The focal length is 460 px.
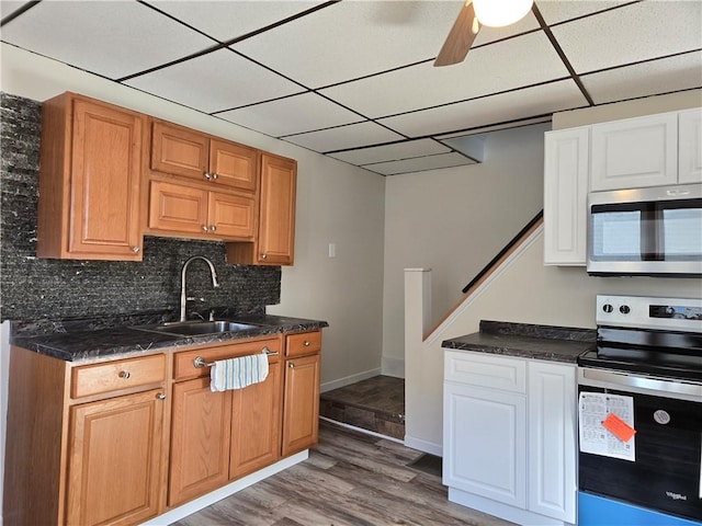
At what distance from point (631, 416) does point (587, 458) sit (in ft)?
0.96

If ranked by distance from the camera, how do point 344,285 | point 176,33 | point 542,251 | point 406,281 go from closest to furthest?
point 176,33
point 542,251
point 406,281
point 344,285

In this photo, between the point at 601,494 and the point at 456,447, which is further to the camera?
the point at 456,447

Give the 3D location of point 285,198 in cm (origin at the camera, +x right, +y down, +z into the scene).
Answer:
(-46, -45, 323)

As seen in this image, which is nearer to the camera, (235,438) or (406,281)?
(235,438)

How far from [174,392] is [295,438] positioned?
97cm

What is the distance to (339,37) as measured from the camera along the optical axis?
200 centimetres

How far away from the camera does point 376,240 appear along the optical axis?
483 centimetres

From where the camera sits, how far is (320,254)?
4098 mm

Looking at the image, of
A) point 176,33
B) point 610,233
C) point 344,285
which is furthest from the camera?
point 344,285

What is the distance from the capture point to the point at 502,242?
4.18 meters

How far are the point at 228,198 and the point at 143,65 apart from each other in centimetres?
85

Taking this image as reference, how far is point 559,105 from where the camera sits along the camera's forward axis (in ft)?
9.14

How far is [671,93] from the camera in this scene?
2.56 m

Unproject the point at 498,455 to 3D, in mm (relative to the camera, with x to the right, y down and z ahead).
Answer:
(773, 1009, 2408)

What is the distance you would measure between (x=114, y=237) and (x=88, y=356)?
65 cm

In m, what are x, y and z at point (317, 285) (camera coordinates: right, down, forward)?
(-0.30, 0.20, 4.07)

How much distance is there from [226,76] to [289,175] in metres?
0.92

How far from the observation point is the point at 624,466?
6.72ft

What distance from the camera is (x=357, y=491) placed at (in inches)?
106

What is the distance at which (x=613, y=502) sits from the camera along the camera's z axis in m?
2.08

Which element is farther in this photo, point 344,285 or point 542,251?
point 344,285

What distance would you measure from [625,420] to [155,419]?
2.14 metres
